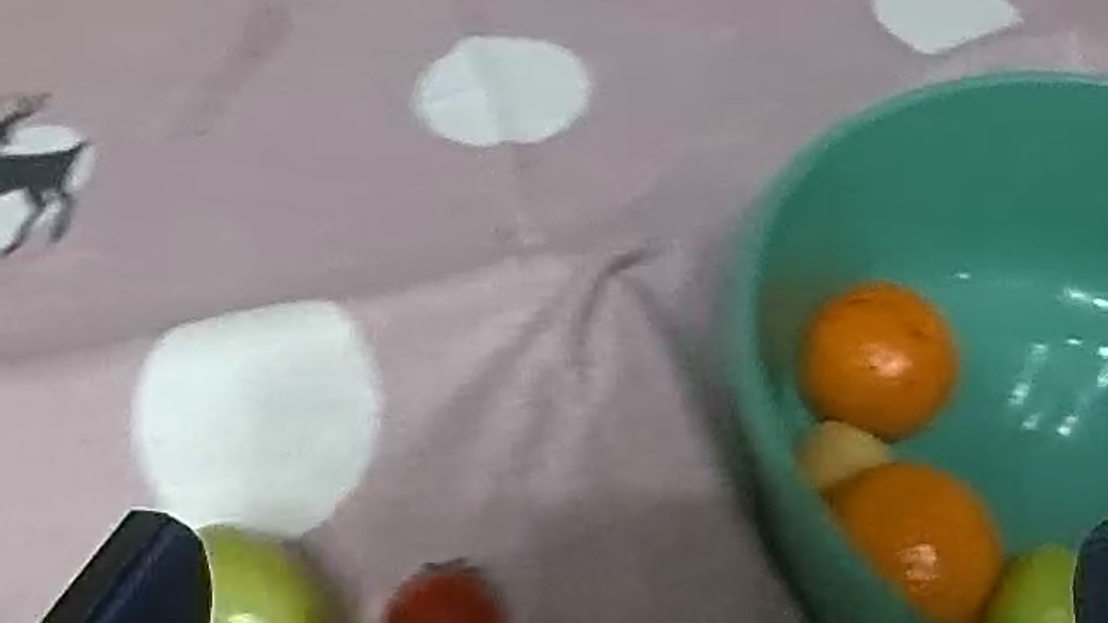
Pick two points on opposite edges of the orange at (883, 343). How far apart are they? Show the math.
Actual size ~ 4.0 cm
Edges: (857, 427), (902, 286)
Size in pixels = sqrt((902 - 857)**2 + (427 - 286)**2) = 148 px
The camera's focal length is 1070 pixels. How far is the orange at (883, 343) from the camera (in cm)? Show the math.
Depth = focal length * actual size / size in pixels = 1070 * 4.0 / 148 = 28.9 cm
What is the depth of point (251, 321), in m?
0.275
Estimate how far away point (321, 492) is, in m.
0.267
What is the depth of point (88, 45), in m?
0.427
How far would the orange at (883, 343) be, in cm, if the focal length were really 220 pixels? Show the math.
Depth = focal length * actual size / size in pixels = 220 * 4.0 / 148 = 5.9 cm
